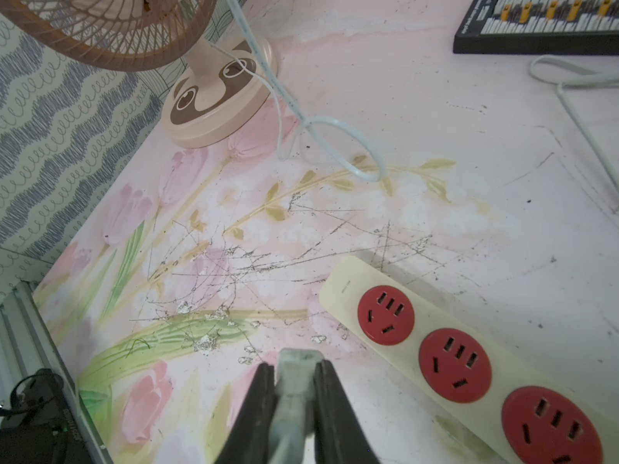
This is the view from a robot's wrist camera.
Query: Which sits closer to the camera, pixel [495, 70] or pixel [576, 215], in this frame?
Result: pixel [576, 215]
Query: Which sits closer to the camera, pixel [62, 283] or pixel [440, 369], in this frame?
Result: pixel [440, 369]
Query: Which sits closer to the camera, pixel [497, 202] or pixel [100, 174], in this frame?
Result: pixel [497, 202]
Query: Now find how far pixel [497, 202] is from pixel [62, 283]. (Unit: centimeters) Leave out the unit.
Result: 55.9
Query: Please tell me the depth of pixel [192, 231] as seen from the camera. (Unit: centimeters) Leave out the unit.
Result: 32.4
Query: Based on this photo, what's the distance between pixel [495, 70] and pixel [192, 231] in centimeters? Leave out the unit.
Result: 37.2
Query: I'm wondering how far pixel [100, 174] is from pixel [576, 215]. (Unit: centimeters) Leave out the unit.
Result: 64.9
